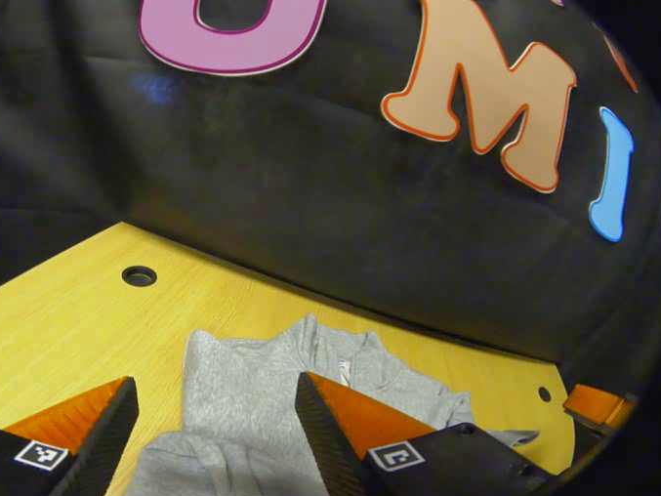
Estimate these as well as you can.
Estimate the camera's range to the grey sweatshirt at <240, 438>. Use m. Roughly 0.223 meters
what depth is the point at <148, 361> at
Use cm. Roughly 25.8 centimeters
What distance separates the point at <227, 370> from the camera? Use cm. Roughly 28.0 centimeters
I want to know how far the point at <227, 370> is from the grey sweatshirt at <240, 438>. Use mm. Roughly 84 millimeters
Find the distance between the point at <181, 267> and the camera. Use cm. Roughly 42.6 centimeters
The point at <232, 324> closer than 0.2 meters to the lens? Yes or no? No
